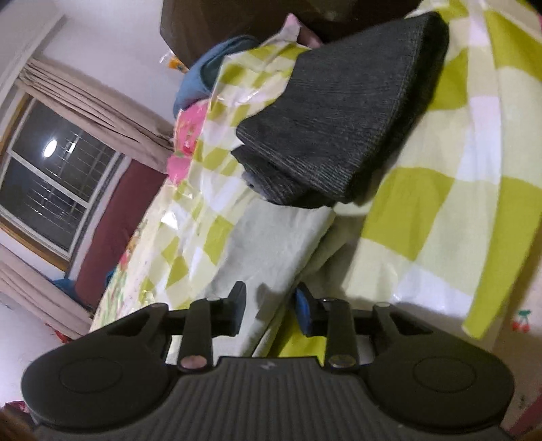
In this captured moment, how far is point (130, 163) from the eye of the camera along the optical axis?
1.841 metres

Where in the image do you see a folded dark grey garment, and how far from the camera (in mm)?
(338,118), 183 mm

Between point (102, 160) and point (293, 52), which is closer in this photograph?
point (293, 52)

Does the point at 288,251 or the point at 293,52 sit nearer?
the point at 288,251

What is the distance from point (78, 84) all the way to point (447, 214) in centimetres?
249.6

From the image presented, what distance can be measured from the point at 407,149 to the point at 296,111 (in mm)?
121

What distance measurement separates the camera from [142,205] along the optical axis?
1.938 meters

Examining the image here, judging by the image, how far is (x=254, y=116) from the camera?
26.6 cm

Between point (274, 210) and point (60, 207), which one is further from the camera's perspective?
point (60, 207)

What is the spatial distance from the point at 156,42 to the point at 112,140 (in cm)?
89.2

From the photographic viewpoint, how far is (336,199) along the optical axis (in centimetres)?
16.7

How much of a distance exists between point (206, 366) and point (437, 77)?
0.715 ft

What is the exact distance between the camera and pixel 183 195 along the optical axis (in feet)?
1.748

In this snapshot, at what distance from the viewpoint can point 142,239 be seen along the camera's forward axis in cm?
89.6

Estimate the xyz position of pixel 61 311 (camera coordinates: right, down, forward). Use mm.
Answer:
(-2073, 820, 1758)

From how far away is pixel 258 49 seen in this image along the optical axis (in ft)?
1.488

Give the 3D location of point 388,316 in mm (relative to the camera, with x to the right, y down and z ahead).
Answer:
(41, 31, 78)

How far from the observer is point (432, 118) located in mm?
131

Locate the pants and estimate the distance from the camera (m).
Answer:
(271, 237), 0.176 m
